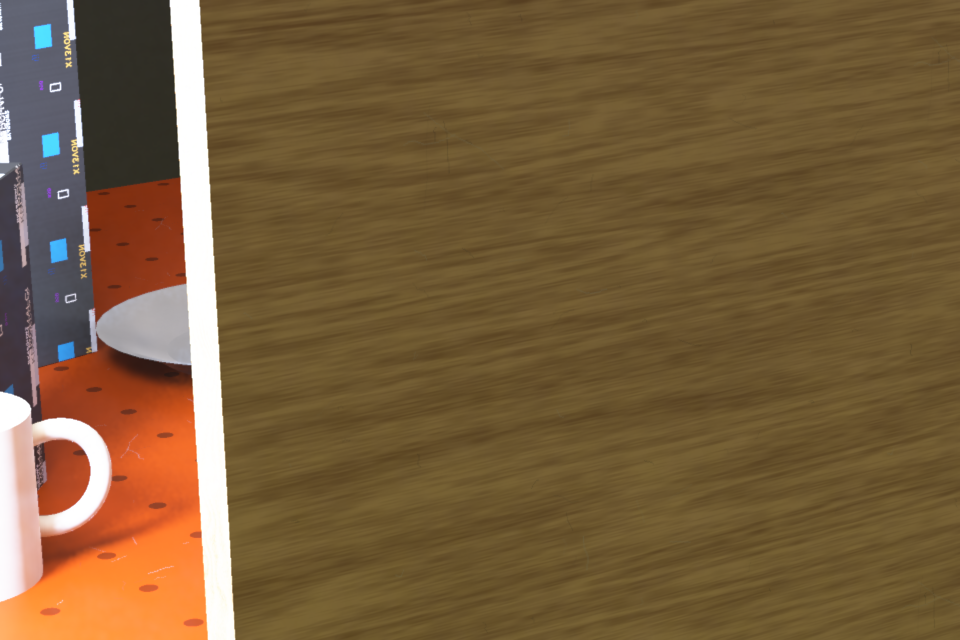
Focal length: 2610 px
- How far into the scene is the mug located at (22, 491), counting from the camera (feet)?
= 3.9
- Guess how far the surface at (66, 87) is from the lens. Use feet.
= 5.0
- Does the surface at (182, 361) lie farther from the camera than the surface at (57, 429)?
= Yep.
